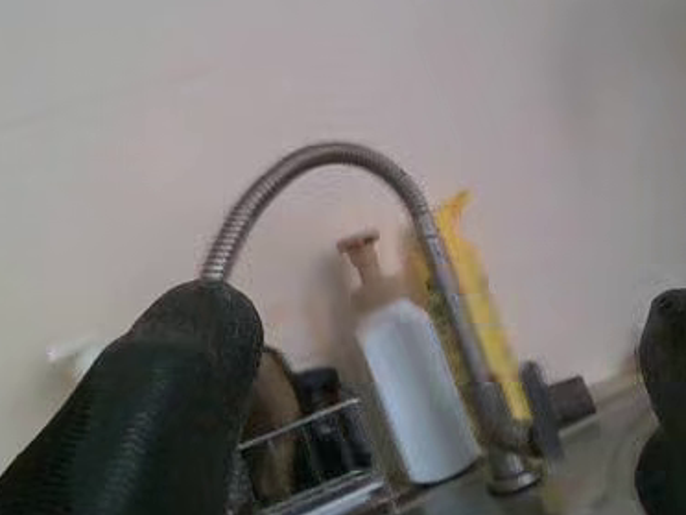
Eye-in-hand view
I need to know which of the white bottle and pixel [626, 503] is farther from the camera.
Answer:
The white bottle is the more distant one.
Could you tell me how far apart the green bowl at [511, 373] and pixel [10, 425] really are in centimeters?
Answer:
I don't see a green bowl.
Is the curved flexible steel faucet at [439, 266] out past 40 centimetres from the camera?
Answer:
Yes
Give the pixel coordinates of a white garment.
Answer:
There isn't a white garment in this view.
